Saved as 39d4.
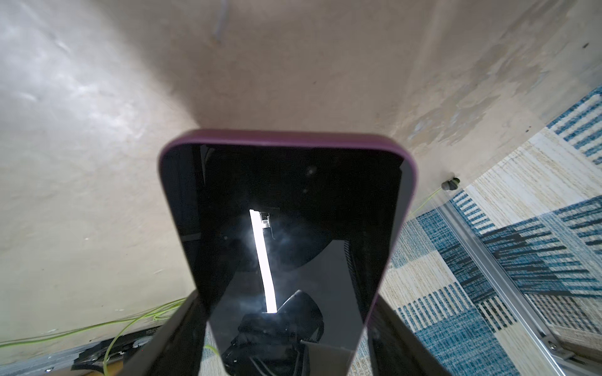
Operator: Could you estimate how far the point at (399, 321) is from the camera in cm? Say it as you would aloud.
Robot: Seven centimetres.
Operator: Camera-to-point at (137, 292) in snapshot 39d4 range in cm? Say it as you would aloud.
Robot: Nineteen centimetres.
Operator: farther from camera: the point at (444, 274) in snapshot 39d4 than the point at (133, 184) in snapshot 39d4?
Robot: Yes.
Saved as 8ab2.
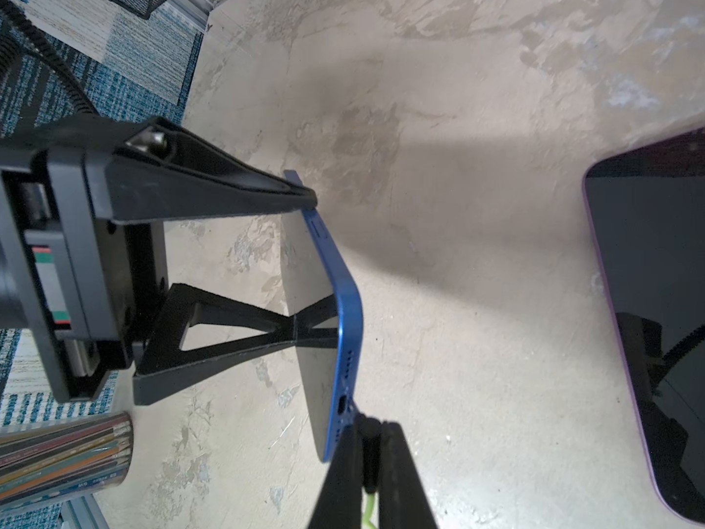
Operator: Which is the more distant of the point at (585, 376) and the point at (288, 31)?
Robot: The point at (288, 31).
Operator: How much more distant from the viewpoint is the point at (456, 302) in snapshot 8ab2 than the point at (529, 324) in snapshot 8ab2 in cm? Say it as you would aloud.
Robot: Three centimetres.
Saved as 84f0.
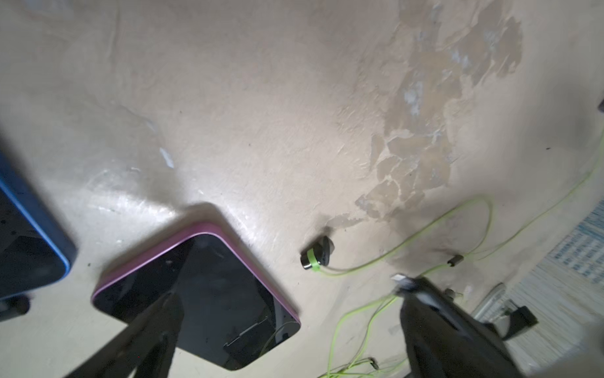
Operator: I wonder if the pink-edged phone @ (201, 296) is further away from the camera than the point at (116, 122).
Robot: Yes.
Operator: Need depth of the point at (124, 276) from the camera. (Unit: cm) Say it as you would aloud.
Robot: Eleven centimetres.
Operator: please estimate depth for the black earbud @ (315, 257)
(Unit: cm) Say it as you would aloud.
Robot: Sixteen centimetres.
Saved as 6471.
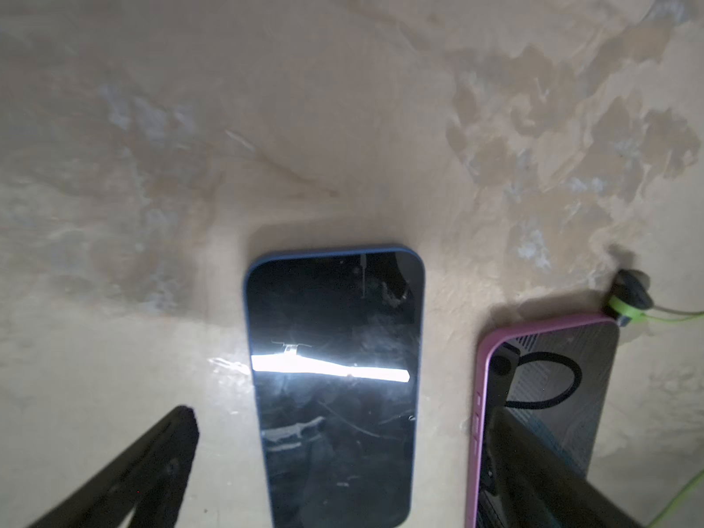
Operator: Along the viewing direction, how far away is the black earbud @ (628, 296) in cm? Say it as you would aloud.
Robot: Fourteen centimetres.
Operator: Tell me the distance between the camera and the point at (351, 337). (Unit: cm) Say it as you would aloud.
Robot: Twelve centimetres.
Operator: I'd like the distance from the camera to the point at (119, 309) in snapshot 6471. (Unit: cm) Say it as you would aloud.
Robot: Eleven centimetres.
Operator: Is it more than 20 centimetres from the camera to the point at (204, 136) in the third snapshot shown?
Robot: No.
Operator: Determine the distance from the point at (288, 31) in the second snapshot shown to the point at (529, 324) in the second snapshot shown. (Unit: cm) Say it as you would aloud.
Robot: Thirty-nine centimetres.
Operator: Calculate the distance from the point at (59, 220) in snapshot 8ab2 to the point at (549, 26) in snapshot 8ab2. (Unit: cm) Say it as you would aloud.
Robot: Twenty-seven centimetres.
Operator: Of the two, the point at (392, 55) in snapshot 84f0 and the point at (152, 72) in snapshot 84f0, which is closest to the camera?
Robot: The point at (152, 72) in snapshot 84f0.
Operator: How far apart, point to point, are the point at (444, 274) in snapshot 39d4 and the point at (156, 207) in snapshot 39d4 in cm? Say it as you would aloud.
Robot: Seventy centimetres.
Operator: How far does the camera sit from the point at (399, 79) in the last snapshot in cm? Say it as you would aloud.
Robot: Ten centimetres.
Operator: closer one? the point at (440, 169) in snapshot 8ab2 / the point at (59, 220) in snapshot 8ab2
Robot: The point at (59, 220) in snapshot 8ab2.
